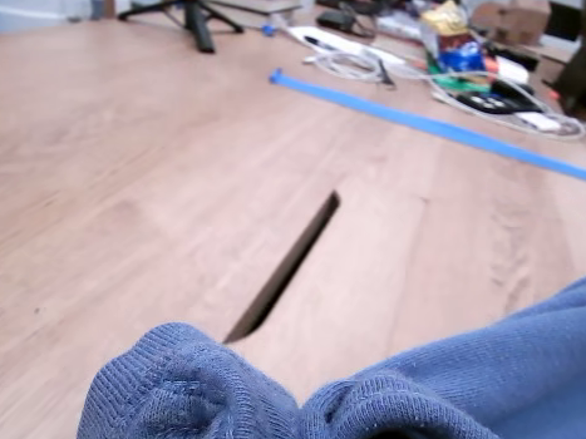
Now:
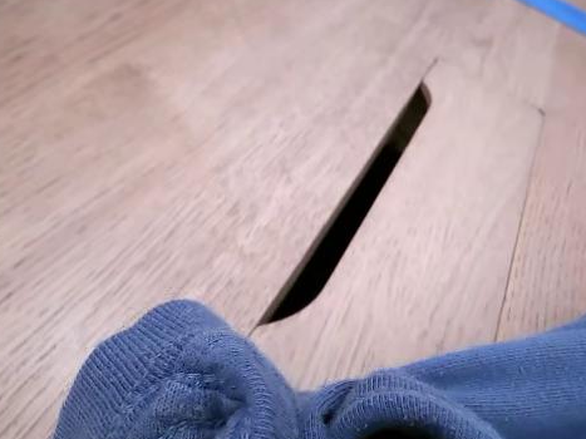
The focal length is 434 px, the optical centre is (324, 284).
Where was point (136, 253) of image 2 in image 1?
[136, 310]
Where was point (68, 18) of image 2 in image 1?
[80, 176]
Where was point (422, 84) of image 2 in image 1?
[334, 190]
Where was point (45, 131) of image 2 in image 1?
[72, 244]
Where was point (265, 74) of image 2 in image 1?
[219, 196]
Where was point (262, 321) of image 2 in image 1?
[223, 342]
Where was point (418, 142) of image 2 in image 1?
[331, 227]
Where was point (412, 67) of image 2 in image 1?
[326, 180]
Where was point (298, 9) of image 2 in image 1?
[241, 153]
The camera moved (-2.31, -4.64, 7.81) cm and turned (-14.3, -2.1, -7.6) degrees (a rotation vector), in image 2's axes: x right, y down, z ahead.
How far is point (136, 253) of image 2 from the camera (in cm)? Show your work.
Same point in image 1: (136, 310)
Lens distortion: small
With the camera's turn undone = (136, 310) rotated by (14.3, 2.1, 7.6) degrees = (156, 177)
Disparity in y = 177 − 253 = -76 px
Pixels from centre = 177 − 284 = -107 px
Depth = (focal length × move down − pixels from centre × move ahead) / disparity = (434 × (-4.64) − (-107) × 7.81) / (-76) = (-2013.76 − (-835.67)) / (-76) = -1178.09 / (-76) = 15.5 cm
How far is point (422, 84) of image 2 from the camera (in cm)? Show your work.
Same point in image 1: (334, 190)
Lens distortion: small
With the camera's turn undone = (334, 190) rotated by (14.3, 2.1, 7.6) degrees = (373, 71)
Disparity in x = 373 − 422 = -49 px
Pixels from centre = 373 − 324 = 49 px
Depth = (focal length × move right − pixels from centre × move ahead) / disparity = (434 × (-2.31) − 49 × 7.81) / (-49) = (-1002.54 − 382.69) / (-49) = -1385.23 / (-49) = 28.3 cm
